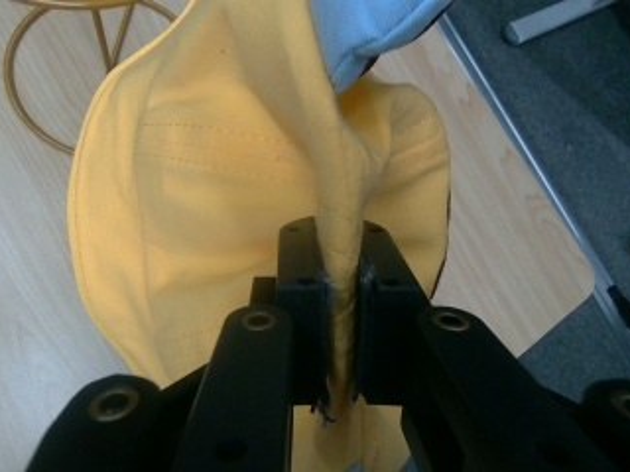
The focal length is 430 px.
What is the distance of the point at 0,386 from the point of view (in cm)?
28.5

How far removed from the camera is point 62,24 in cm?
34.6

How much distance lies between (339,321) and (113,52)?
0.365 m

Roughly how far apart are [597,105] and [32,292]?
5.253 ft

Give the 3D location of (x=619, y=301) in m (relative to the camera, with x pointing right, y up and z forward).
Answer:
(0.860, -0.187, 1.264)

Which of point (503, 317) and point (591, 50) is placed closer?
point (503, 317)

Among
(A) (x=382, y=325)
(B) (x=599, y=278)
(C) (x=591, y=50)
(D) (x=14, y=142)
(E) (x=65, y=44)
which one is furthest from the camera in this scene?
(C) (x=591, y=50)

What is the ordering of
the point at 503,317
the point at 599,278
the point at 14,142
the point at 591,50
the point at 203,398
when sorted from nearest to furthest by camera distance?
the point at 203,398
the point at 14,142
the point at 503,317
the point at 599,278
the point at 591,50

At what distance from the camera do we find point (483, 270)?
1.375 feet

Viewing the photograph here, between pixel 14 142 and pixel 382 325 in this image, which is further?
pixel 14 142

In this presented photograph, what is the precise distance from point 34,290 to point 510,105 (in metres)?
1.327

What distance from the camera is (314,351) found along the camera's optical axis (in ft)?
0.266

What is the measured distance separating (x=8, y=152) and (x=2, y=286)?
0.341ft

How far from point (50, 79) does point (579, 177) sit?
4.569ft

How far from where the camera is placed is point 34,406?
0.288 m

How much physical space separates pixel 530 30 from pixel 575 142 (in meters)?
0.366

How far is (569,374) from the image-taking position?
1186mm

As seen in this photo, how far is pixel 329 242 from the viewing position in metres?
0.089

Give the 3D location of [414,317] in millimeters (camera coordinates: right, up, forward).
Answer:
(17, -14, 77)

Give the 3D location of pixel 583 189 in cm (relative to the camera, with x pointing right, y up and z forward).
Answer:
(78.6, 13.6, 130.3)

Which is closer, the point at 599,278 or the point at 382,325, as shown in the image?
the point at 382,325

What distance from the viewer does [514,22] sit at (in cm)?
131.5

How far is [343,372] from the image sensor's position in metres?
0.090
